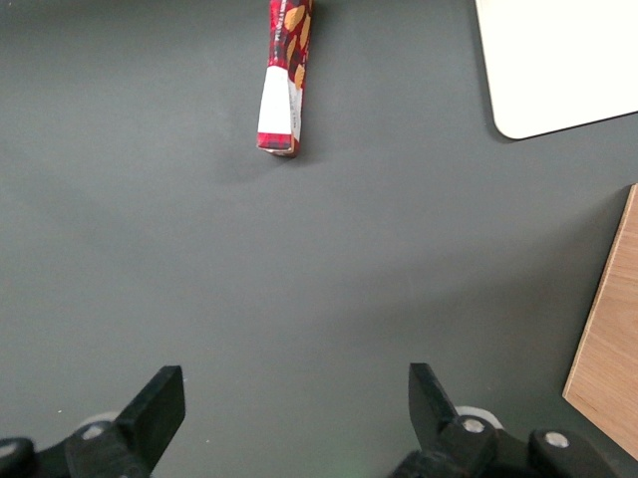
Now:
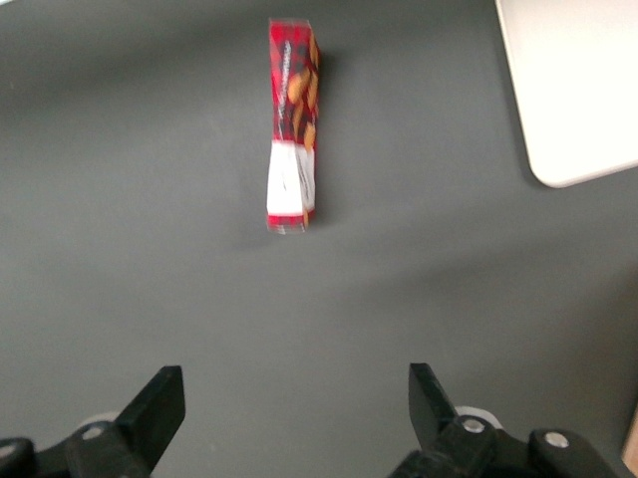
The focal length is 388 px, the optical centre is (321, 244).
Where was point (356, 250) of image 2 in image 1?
[335, 188]
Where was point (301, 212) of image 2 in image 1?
[289, 134]
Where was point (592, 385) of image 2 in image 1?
[539, 326]
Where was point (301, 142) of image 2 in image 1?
[292, 77]
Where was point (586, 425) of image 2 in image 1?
[532, 363]
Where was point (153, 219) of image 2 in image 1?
[144, 147]
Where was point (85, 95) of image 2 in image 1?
[85, 20]
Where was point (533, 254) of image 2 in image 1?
[493, 201]
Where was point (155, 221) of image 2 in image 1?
[146, 149]
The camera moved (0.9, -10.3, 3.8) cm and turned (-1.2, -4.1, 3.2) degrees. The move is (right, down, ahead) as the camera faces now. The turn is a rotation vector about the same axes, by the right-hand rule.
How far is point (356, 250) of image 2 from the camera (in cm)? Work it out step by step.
Same point in image 1: (335, 188)
Lens distortion: small
Without the rotation = (335, 188) rotated by (1.2, 4.1, -3.2) degrees = (360, 178)
Shift in y = 178 − 250 = -72 px
Pixels from centre = 178 − 244 = -66 px
Depth = (focal length × move down − pixels from centre × move ahead) ÷ shift = (388 × (-10.3) − (-66) × 3.8) ÷ (-72) = (-3996.4 − (-250.8)) ÷ (-72) = -3745.6 ÷ (-72) = 52.0 cm
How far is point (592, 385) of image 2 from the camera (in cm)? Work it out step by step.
Same point in image 1: (539, 326)
Lens distortion: small
Without the rotation = (539, 326) rotated by (1.2, 4.1, -3.2) degrees = (580, 307)
Shift in y = 307 − 385 = -78 px
Pixels from centre = 307 − 244 = 63 px
Depth = (focal length × move down − pixels from centre × move ahead) ÷ shift = (388 × (-10.3) − 63 × 3.8) ÷ (-78) = (-3996.4 − 239.4) ÷ (-78) = -4235.8 ÷ (-78) = 54.3 cm
